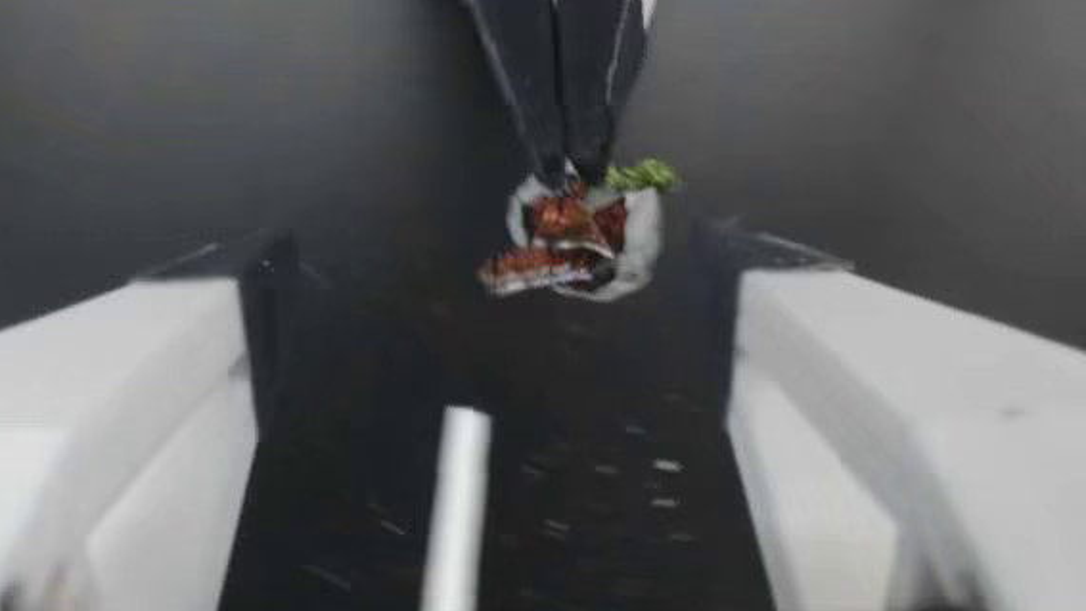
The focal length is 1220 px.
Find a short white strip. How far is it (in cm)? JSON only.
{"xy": [454, 552], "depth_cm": 33.5}
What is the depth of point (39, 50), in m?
0.49
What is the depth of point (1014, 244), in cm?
43.5
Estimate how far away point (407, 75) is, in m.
0.49
